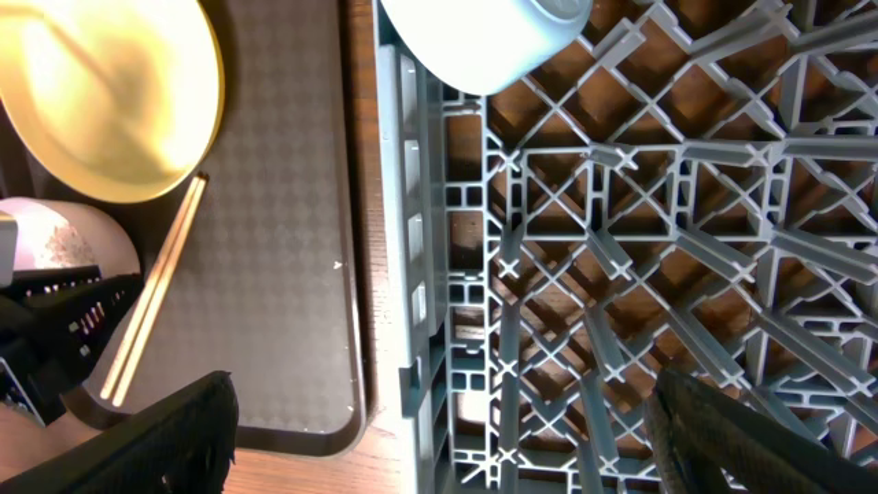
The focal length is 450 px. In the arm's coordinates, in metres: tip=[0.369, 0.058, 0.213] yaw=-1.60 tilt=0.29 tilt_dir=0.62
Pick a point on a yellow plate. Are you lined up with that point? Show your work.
Yellow plate: at (111, 62)
Going straight down, the gripper lands at: (492, 235)
Gap right in the image ≈ -0.284 m
Gap up in the image ≈ 0.120 m
Image right, in the arm's axes = (cos(yaw), sin(yaw)) = (cos(-1.60), sin(-1.60)) = (-0.029, -1.000)
Image up, in the arm's axes = (-sin(yaw), cos(yaw)) = (1.000, -0.029)
Move = gap right × image right + gap up × image up = -0.284 × (-0.029, -1.000) + 0.120 × (1.000, -0.029) = (0.128, 0.281) m
Goal = tip + move = (0.369, 0.058) + (0.128, 0.281) = (0.497, 0.339) m
Distance to move = √(0.128² + 0.281²) = 0.309 m
Lined up (within 0.02 m)? 0.309 ≥ 0.02, so no
